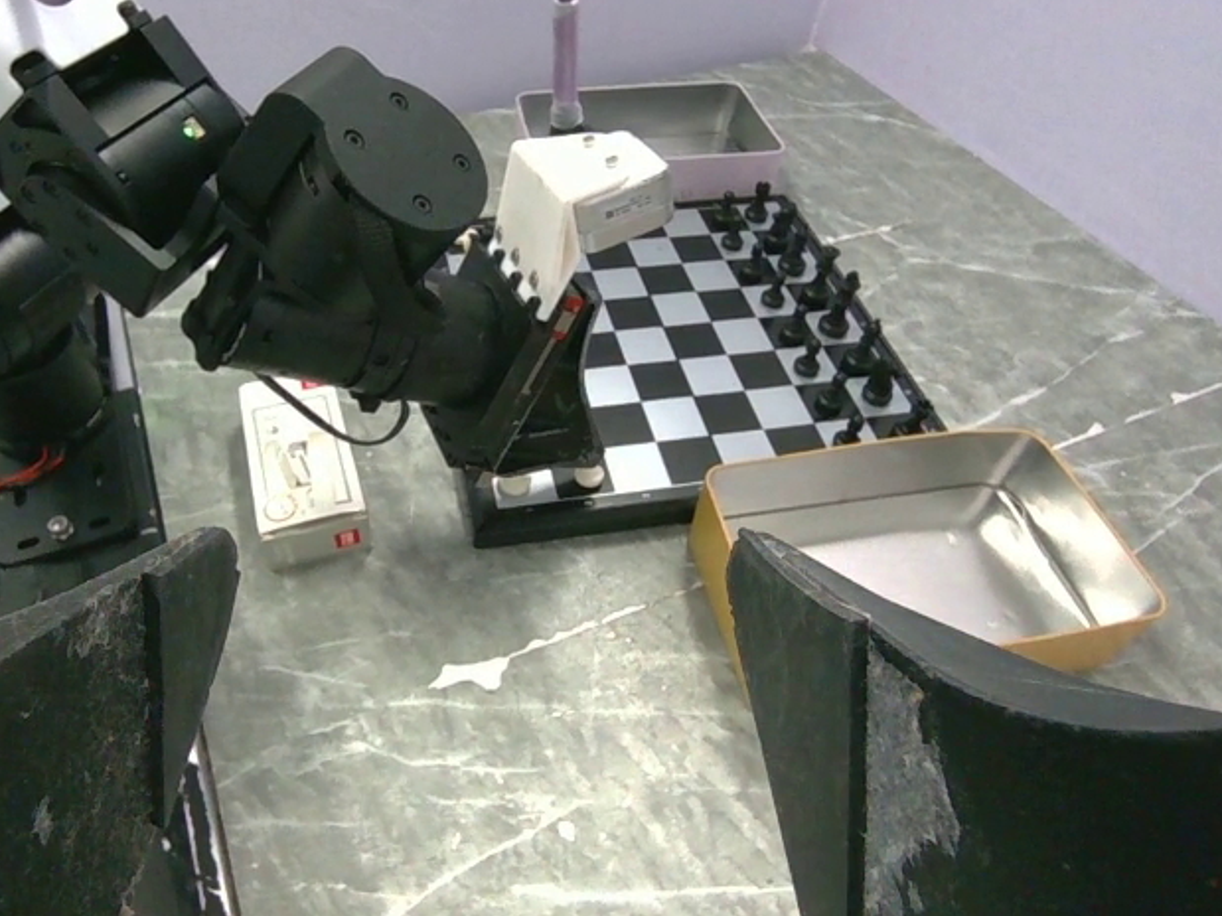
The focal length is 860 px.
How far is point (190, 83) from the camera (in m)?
0.295
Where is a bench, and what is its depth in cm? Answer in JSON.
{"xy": [549, 780], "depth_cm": 37.5}
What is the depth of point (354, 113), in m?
0.252
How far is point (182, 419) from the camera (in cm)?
51.3
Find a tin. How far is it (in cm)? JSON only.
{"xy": [942, 555], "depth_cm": 45.4}
